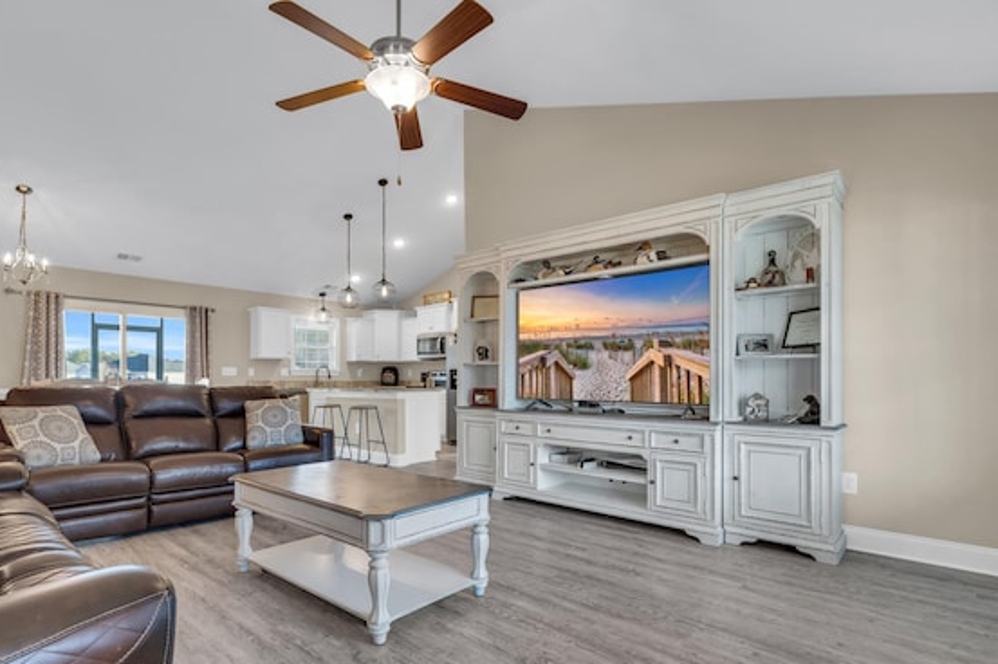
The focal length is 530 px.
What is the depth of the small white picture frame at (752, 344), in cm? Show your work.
Edge pixels: (735, 345), (772, 343)
True size ~ 24.9 cm
Apparent size = sqrt((772 - 735)**2 + (345 - 343)**2) = 37 px
Depth = focal length * true size / apparent size = 530 * 24.9 / 37 = 356.7 cm
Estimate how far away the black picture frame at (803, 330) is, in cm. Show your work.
Edge pixels: (801, 309), (801, 348)
True size ~ 24.7 cm
Apparent size = 348 - 309 = 39 px
Depth = focal length * true size / apparent size = 530 * 24.7 / 39 = 335.7 cm
